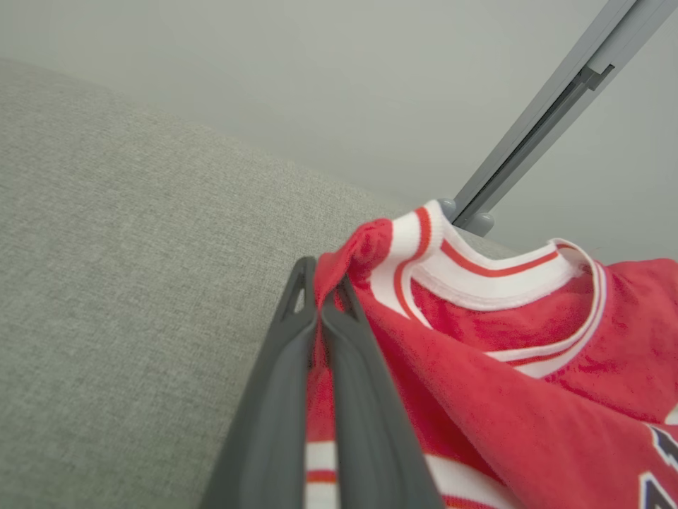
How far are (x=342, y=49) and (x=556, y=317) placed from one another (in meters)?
0.425

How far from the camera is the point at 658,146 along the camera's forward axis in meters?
0.489

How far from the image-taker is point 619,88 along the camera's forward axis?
1.469 ft

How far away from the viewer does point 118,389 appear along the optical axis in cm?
12.0

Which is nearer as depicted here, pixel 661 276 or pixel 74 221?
pixel 74 221

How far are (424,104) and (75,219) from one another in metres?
0.459

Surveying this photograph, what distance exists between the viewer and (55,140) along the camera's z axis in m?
0.195

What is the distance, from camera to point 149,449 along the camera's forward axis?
0.111 m

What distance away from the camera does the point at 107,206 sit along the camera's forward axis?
0.173m

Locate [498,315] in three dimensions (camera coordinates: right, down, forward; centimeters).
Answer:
(7.9, 3.0, 17.4)

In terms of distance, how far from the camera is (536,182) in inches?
22.00

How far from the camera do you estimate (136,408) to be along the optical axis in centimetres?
11.8

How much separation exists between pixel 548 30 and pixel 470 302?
1.408 ft

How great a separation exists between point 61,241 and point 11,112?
0.128 m

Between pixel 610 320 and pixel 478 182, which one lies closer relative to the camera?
pixel 610 320

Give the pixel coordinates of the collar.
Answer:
[414, 247]

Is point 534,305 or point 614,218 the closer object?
point 534,305

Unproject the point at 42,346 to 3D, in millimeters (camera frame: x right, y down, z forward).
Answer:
(-108, 34, 119)
